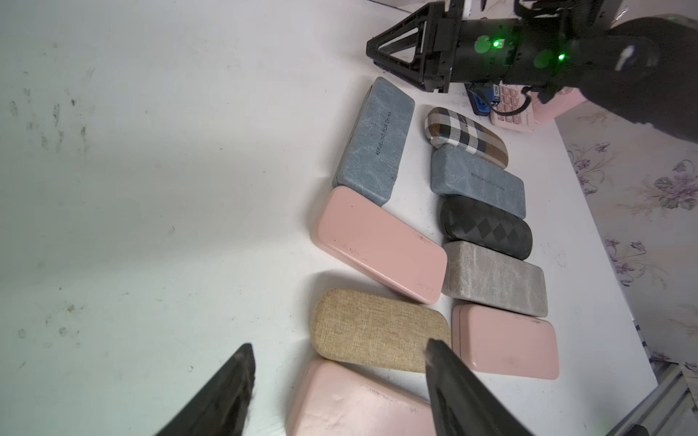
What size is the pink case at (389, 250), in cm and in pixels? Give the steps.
True size ≈ 16.3 cm
Edge pixels: (322, 211), (443, 281)
Size in the image = √((443 − 322)² + (281 − 211)²) = 140 px
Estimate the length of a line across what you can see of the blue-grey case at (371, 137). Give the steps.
True size ≈ 6.8 cm
Edge pixels: (353, 130), (402, 150)
Size in the image = √((402 − 353)² + (150 − 130)²) = 53 px
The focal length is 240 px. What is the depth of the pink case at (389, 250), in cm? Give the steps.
Depth = focal length × true size / size in the image = 240 × 16.3 / 140 = 27.9 cm
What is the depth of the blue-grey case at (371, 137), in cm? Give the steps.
Depth = focal length × true size / size in the image = 240 × 6.8 / 53 = 30.8 cm
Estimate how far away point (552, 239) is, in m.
0.444
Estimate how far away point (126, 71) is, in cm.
24.3
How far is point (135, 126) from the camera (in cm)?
23.4
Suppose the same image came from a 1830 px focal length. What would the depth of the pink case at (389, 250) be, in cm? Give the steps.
Depth = focal length × true size / size in the image = 1830 × 16.3 / 140 = 213.1 cm
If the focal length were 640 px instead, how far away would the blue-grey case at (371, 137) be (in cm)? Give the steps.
Depth = focal length × true size / size in the image = 640 × 6.8 / 53 = 82.1 cm
